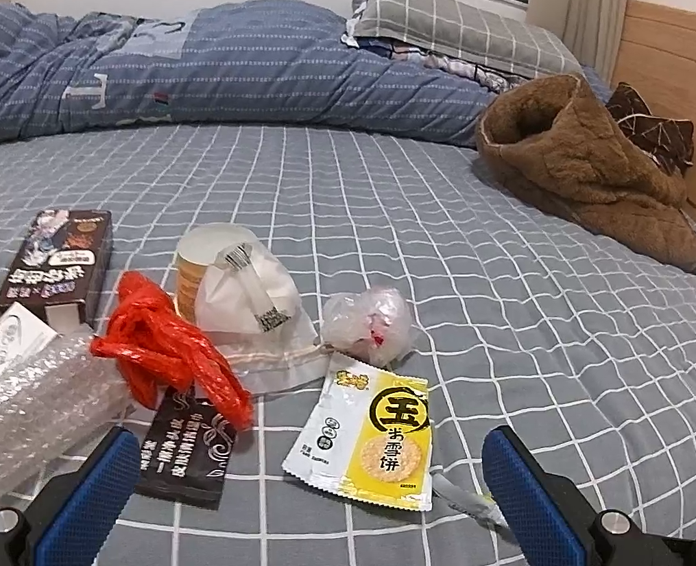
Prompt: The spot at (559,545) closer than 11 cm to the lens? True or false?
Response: true

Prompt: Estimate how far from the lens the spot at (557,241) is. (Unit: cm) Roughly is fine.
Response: 56

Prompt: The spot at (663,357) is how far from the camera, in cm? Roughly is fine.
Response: 37

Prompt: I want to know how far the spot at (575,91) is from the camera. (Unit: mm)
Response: 612

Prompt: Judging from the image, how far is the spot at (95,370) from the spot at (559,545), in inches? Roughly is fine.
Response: 10

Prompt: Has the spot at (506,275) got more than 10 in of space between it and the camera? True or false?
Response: true

